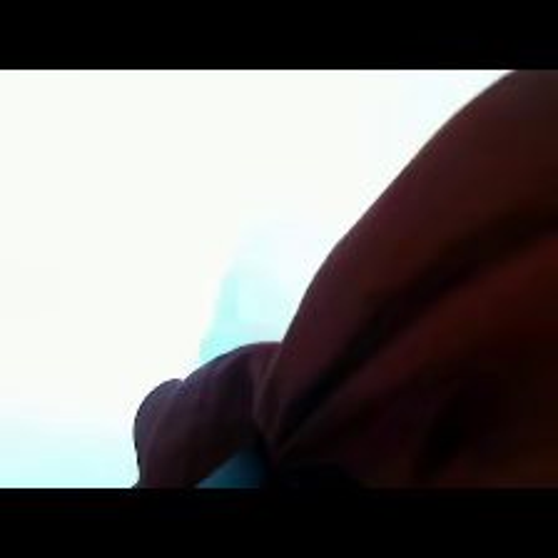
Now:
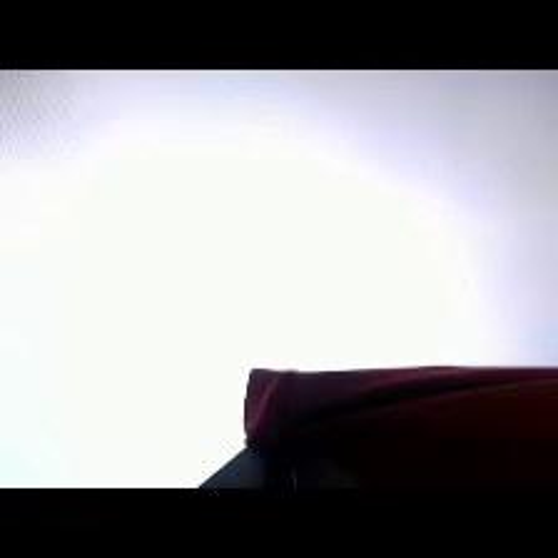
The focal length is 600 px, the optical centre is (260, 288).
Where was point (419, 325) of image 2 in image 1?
[245, 121]
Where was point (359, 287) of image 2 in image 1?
[149, 84]
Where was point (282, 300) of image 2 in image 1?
[47, 121]
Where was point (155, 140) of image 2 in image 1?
out of view
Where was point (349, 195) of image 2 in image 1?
out of view
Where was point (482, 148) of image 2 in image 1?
out of view
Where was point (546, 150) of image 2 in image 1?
out of view
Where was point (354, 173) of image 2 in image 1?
out of view
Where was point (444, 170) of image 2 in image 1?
out of view
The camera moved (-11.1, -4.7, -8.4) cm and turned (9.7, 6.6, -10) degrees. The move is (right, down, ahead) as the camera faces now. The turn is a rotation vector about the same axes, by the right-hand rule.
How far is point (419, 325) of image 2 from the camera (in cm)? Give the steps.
Same point in image 1: (245, 121)
Lens distortion: small
Without the rotation = (245, 121) rotated by (-9.7, -6.6, 10) degrees = (197, 219)
Shift in x = 197 - 419 = -222 px
Pixels from centre = 197 - 260 = -63 px
Depth = (focal length * move right - pixels from centre * move ahead) / shift = (600 * (-11.1) - (-63) * (-8.4)) / (-222) = (-6660 - 529.2) / (-222) = -7189.2 / (-222) = 32.4 cm
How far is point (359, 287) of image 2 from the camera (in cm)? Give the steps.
Same point in image 1: (149, 84)
Lens distortion: small
Without the rotation = (149, 84) rotated by (-9.7, -6.6, 10) degrees = (111, 167)
Shift in x = 111 - 359 = -248 px
Pixels from centre = 111 - 260 = -149 px
Depth = (focal length * move right - pixels from centre * move ahead) / shift = (600 * (-11.1) - (-149) * (-8.4)) / (-248) = (-6660 - 1251.6) / (-248) = -7911.6 / (-248) = 31.9 cm
